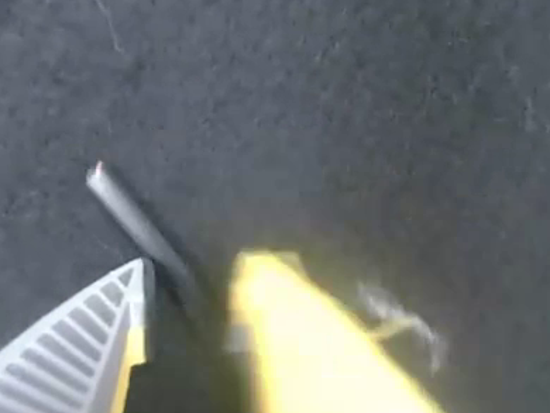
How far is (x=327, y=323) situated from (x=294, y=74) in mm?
51

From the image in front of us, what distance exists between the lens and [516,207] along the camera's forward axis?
0.436 ft

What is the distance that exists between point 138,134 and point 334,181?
0.133 feet

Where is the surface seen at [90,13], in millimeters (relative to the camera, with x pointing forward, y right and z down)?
(120, -35, -37)

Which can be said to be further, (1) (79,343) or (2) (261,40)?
(2) (261,40)

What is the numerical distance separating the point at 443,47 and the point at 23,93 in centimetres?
8.4

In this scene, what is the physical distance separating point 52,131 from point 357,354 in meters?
0.07

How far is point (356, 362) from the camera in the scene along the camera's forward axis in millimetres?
97

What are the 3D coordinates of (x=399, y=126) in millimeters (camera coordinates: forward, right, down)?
(132, 25, -16)

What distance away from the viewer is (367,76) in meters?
0.13

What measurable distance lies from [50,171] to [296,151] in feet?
0.16

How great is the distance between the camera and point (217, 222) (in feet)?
0.42

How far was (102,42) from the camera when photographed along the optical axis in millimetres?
121

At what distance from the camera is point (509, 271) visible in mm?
133

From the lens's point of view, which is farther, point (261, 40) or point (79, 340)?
point (261, 40)

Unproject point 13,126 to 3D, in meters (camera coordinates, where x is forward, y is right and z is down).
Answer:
(0.118, -0.050, -0.015)

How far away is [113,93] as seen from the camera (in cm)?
12.2

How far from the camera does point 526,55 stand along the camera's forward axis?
0.13 metres

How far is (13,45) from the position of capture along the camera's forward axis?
0.12 meters

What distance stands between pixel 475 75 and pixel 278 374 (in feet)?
0.25

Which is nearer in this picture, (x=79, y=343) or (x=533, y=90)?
(x=79, y=343)
